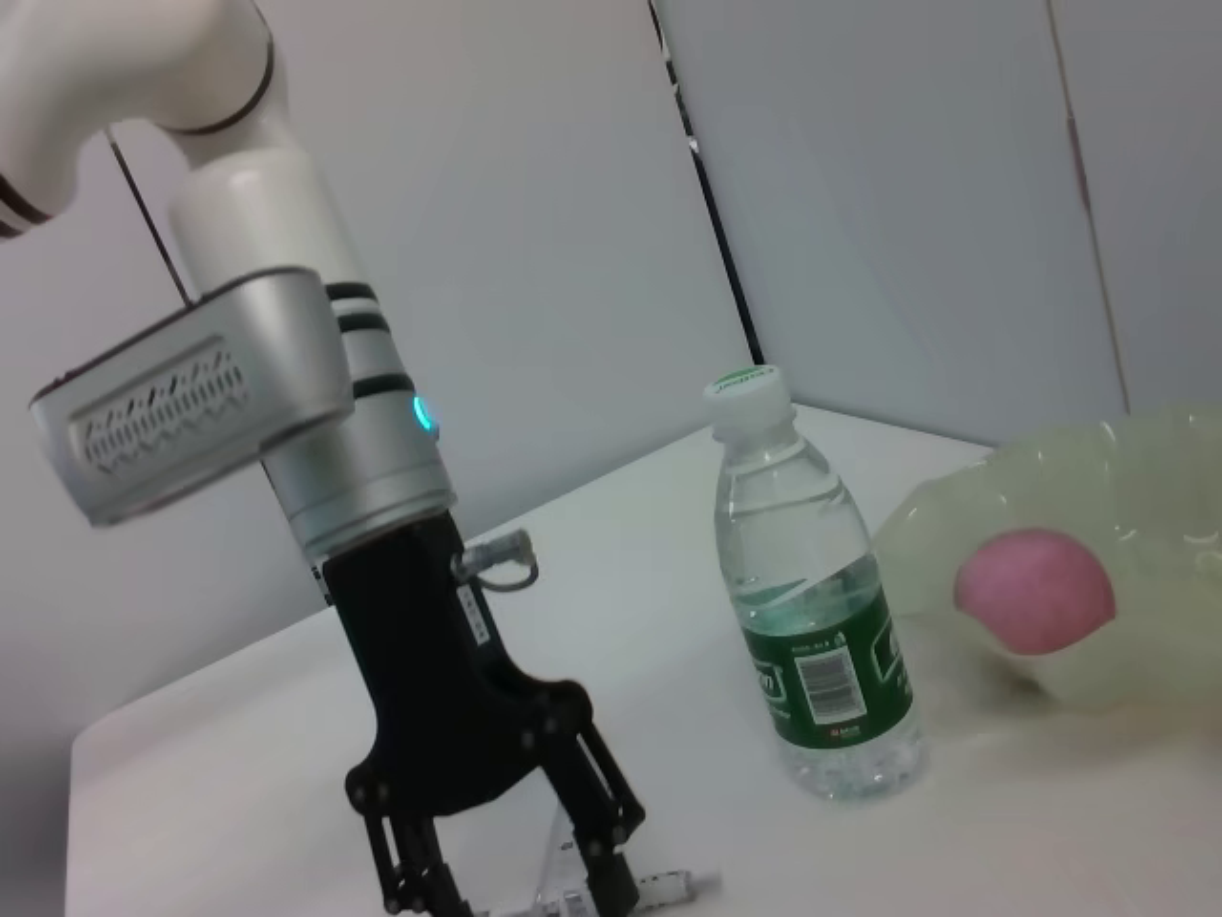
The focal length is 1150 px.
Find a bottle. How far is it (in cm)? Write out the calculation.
Pixel: (812, 612)
Edges: (739, 373), (869, 795)
Span in pixels = sqrt((869 - 739)^2 + (795 - 373)^2) = 442 px
Physical span ≈ 18.2 cm
Depth = focal length * physical span / span in pixels = 1150 * 18.2 / 442 = 47.4 cm
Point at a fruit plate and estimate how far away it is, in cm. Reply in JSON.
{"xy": [1146, 497], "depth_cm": 57.9}
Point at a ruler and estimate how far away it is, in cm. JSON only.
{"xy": [562, 868], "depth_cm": 49.6}
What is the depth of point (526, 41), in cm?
85.9
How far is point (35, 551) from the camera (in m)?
0.813
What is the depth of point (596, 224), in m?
0.916
